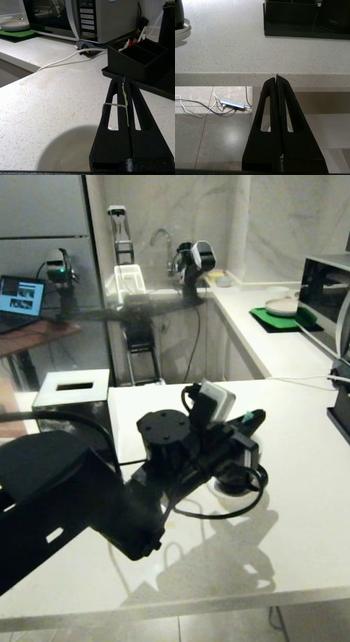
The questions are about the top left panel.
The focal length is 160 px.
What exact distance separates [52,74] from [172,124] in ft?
1.226

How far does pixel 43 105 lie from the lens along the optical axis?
382 millimetres

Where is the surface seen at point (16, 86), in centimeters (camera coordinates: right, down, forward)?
(-19.6, -0.4, 47.5)

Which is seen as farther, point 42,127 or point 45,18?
point 45,18

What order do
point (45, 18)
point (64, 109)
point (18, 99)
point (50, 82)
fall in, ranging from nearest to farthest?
1. point (64, 109)
2. point (18, 99)
3. point (50, 82)
4. point (45, 18)

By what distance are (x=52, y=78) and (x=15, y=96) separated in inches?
4.49

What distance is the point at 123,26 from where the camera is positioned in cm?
73.3

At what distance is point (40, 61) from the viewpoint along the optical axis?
62.7 cm

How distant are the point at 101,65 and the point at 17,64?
1.244 ft

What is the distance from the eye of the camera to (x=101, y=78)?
18.20 inches

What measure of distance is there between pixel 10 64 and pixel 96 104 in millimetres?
600

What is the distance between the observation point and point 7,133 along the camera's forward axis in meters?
0.320

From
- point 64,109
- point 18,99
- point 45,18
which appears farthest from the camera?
point 45,18

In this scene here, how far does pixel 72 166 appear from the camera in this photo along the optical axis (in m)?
0.175

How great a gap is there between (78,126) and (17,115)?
228 mm

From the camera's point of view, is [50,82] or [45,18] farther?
[45,18]

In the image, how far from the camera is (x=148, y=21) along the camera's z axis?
801 mm

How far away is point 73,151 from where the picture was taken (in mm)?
181

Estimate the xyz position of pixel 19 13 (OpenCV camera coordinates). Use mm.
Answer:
(-614, -671, 1544)

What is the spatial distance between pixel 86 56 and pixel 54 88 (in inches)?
9.07

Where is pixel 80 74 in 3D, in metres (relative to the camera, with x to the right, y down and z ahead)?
(-0.018, -0.040, 0.497)

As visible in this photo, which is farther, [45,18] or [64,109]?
[45,18]

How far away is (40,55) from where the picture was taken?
675mm
